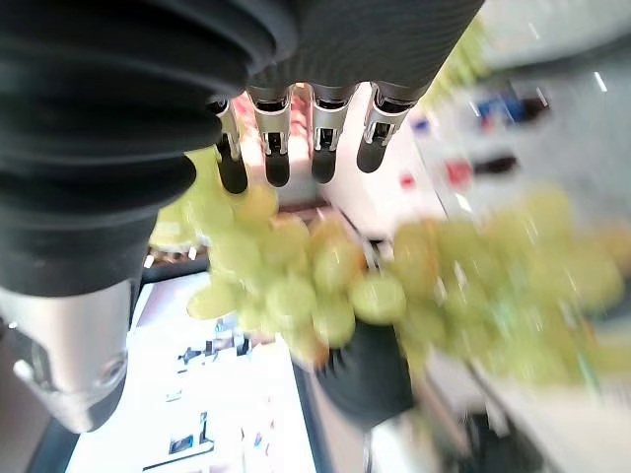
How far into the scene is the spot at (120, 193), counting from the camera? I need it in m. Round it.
0.06 m

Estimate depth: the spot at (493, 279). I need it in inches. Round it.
6 in

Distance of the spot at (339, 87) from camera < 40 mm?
no

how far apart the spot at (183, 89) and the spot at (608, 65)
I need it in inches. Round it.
24 in

